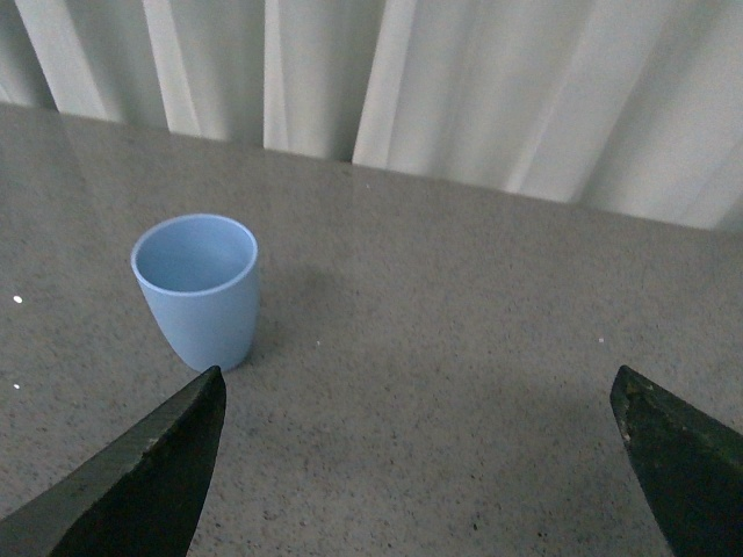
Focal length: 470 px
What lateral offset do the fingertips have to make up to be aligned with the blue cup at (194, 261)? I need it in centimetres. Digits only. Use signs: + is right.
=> -13.6
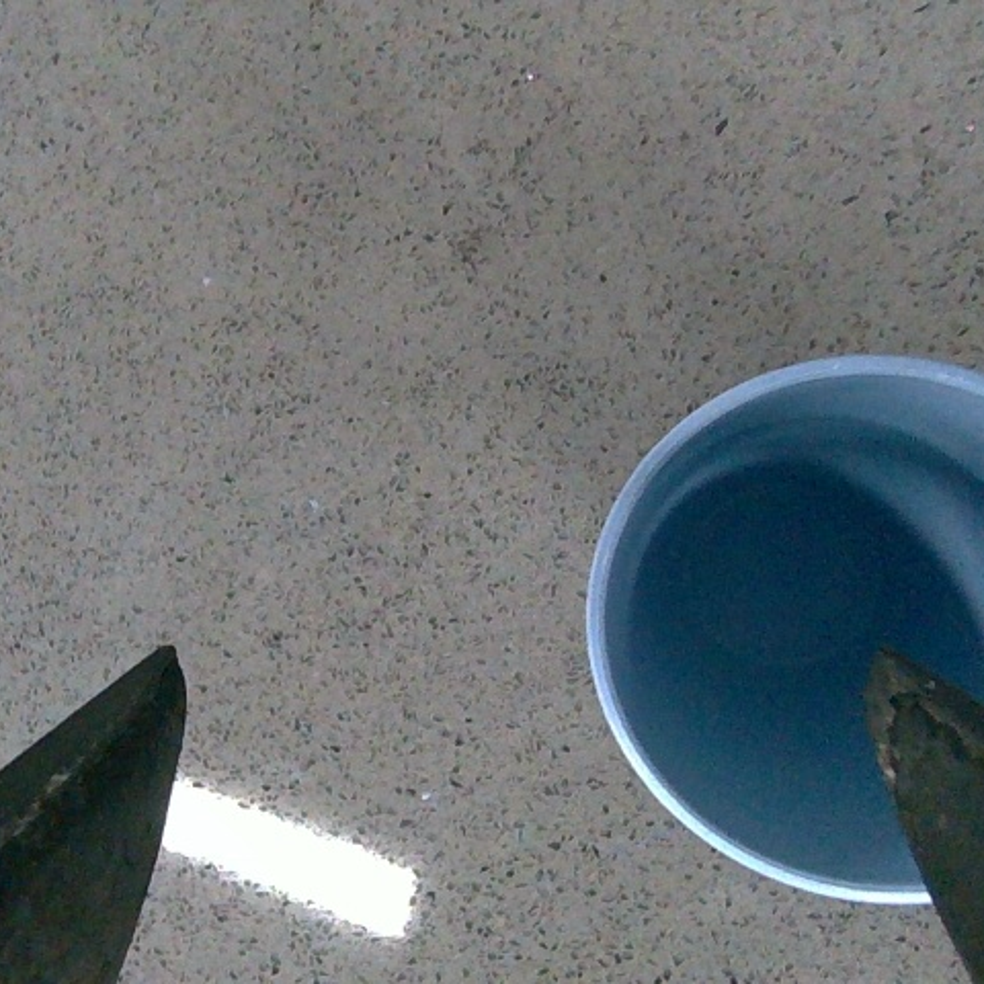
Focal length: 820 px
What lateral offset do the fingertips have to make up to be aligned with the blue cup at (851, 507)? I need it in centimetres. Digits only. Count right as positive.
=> 9.4
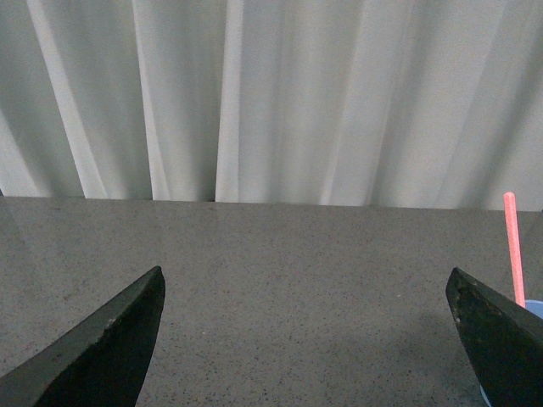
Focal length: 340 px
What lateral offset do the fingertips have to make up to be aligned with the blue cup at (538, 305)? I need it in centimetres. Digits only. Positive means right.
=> 25.1
